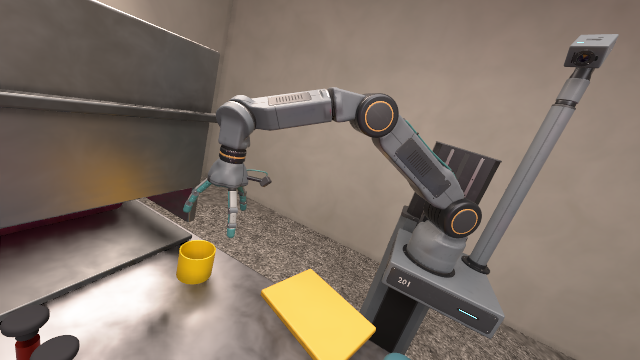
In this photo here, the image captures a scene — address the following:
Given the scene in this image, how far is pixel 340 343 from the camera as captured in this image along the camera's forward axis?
0.521 metres

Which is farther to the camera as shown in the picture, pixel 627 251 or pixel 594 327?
pixel 594 327

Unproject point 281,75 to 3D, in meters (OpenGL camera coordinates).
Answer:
(-0.402, 1.092, -2.530)

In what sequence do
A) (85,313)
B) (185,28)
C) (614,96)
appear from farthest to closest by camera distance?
1. (185,28)
2. (614,96)
3. (85,313)

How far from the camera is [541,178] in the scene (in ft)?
5.992

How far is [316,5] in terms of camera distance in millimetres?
2276

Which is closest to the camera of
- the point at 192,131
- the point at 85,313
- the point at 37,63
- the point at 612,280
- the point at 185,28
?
the point at 37,63

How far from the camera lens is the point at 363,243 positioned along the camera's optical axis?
2.468 m

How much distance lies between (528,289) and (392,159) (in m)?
2.246

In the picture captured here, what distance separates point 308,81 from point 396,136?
206.1 centimetres

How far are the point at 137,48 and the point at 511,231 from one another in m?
2.497

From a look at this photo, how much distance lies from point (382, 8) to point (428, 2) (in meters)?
0.361

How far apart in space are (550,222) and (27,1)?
2682mm

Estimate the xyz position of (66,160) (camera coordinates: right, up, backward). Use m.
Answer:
(-0.412, 0.032, -0.394)

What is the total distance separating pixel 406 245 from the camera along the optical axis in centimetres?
82.3

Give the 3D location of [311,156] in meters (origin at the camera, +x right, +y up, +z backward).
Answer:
(-0.089, 0.247, -2.542)

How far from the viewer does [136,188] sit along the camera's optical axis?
0.515m

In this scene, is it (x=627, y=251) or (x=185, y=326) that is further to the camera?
(x=627, y=251)

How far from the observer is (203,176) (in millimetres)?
3168

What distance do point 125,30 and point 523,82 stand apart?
2329 millimetres

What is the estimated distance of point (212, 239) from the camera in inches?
79.64

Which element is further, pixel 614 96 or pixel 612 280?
pixel 612 280

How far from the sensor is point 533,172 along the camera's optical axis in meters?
0.712
